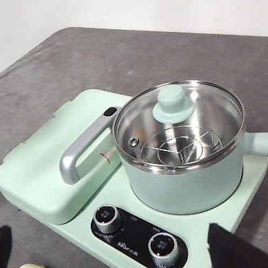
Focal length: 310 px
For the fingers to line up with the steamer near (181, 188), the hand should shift 80 mm right.
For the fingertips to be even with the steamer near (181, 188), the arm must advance 211 mm.
